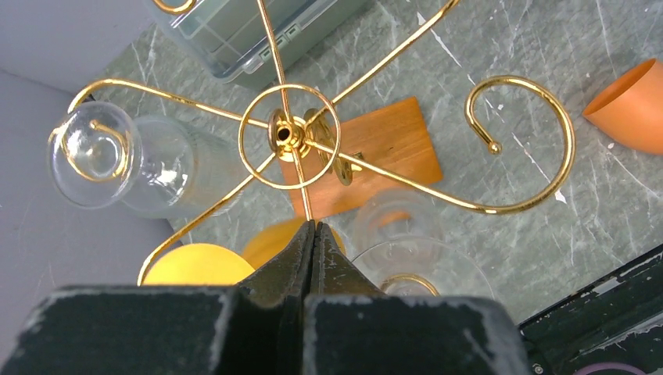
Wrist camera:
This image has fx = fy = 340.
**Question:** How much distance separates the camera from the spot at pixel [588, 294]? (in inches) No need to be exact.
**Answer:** 17

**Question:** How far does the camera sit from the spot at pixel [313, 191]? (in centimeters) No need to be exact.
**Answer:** 49

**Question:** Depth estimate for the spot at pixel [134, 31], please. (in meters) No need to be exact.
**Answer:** 0.56

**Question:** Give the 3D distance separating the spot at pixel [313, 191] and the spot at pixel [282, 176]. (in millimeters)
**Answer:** 61

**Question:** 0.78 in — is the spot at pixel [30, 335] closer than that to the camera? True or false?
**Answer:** false

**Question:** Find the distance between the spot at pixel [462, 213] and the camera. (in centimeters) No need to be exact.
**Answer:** 46

